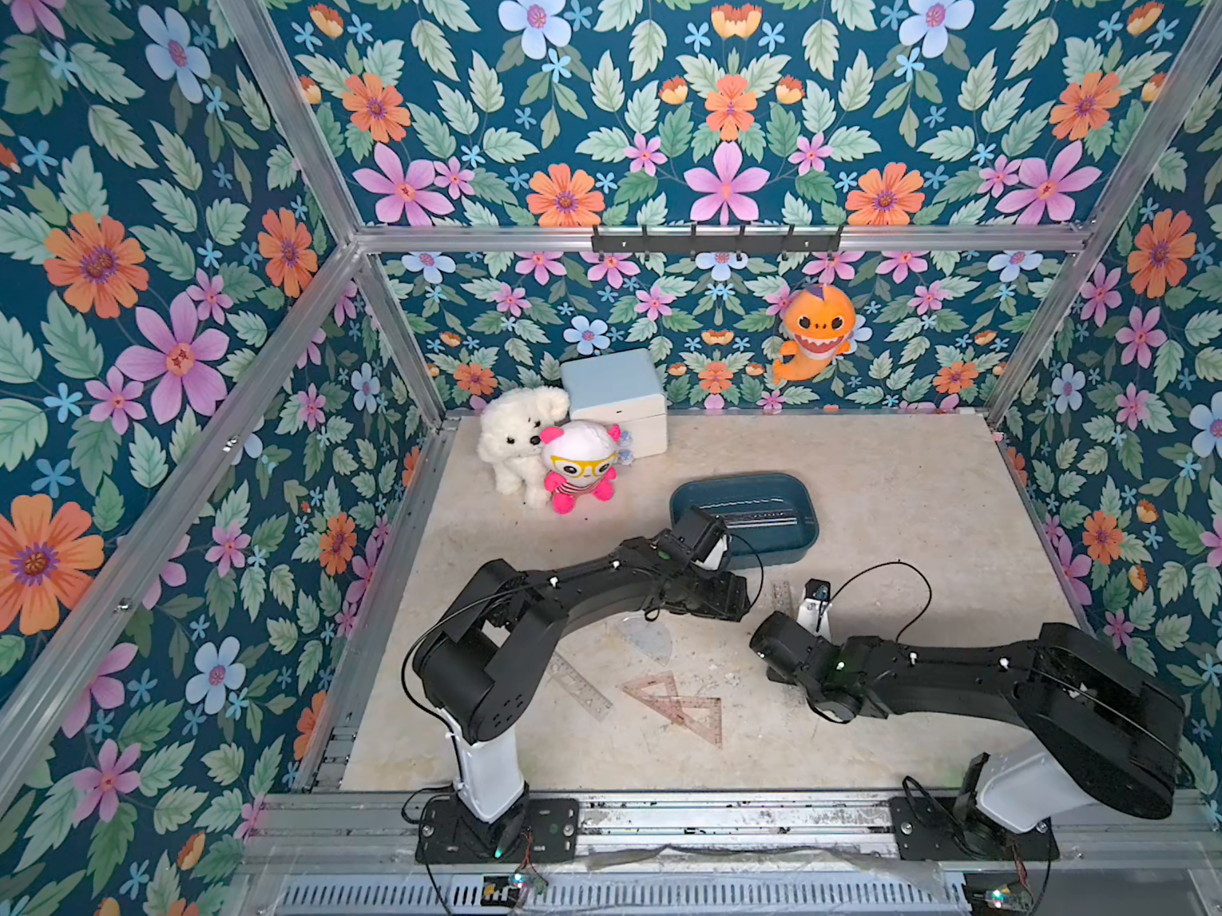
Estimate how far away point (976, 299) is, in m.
1.06
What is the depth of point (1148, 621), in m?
0.87
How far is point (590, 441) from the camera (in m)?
0.96
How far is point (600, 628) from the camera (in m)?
0.94
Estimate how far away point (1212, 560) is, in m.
0.77
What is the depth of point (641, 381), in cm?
106.5
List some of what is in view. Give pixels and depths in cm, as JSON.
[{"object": "orange shark plush toy", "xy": [820, 319], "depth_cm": 98.3}, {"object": "pink triangle set square", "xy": [670, 703], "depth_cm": 85.7}, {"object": "pink white plush doll", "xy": [581, 456], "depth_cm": 95.4}, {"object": "white blue storage box", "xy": [624, 389], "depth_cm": 104.3}, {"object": "white fluffy plush dog", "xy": [512, 422], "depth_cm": 94.9}, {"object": "pink small triangle square", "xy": [704, 716], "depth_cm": 84.7}]
